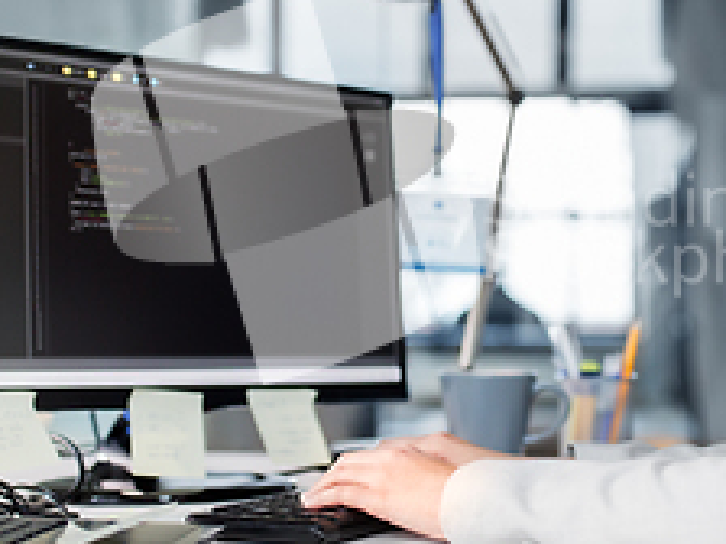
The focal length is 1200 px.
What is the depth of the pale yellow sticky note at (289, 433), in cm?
118.2
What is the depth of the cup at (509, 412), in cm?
125.7
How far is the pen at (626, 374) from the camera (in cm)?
138.0
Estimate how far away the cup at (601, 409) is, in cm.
139.6
